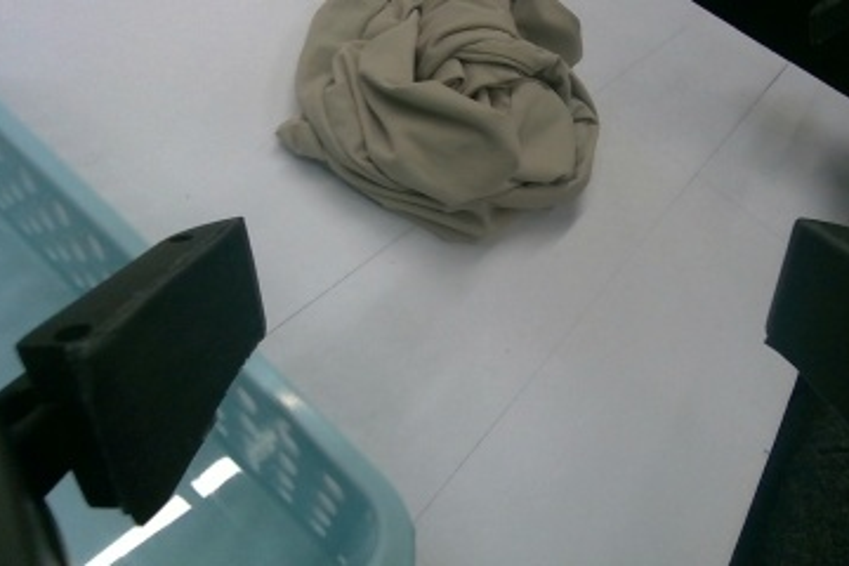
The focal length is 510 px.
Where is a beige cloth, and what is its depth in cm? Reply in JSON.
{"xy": [446, 121], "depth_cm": 22.7}
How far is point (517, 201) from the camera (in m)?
0.254
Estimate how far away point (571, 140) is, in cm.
26.6
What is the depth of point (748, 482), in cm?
23.1
